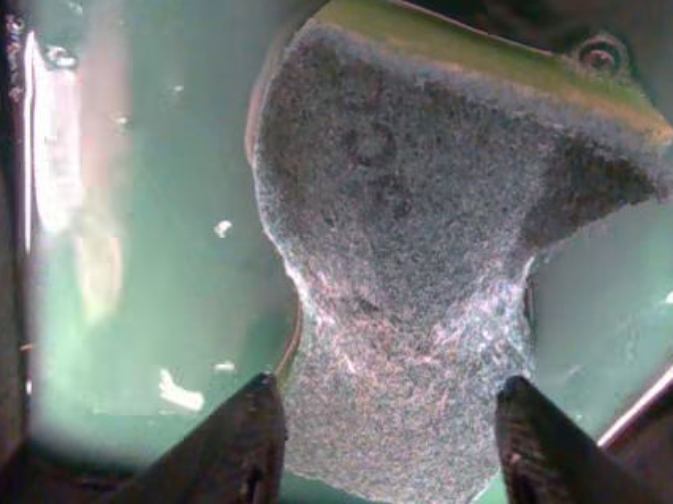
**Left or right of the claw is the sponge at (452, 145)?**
right

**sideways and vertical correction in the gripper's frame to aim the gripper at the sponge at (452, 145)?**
right 0.010 m, then up 0.048 m

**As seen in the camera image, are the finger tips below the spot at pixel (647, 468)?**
no

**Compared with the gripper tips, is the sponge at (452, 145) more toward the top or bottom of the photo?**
top

